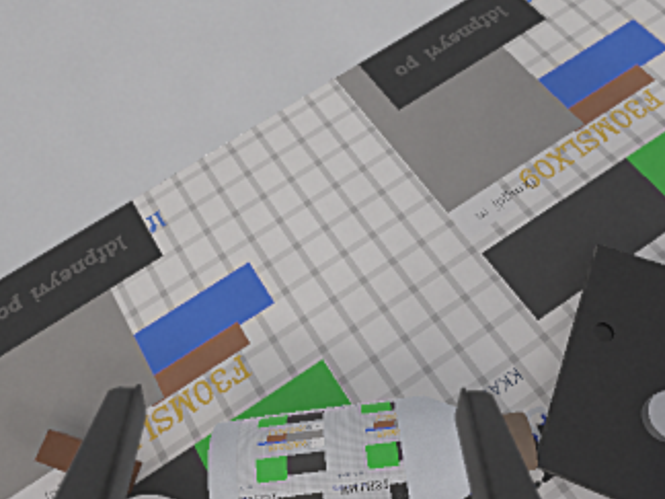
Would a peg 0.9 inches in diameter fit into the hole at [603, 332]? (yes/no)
no
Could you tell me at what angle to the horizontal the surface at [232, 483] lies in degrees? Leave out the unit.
10
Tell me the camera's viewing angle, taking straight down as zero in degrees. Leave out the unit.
23
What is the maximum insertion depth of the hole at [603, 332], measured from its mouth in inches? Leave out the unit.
0.2
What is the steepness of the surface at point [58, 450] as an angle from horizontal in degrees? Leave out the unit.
0
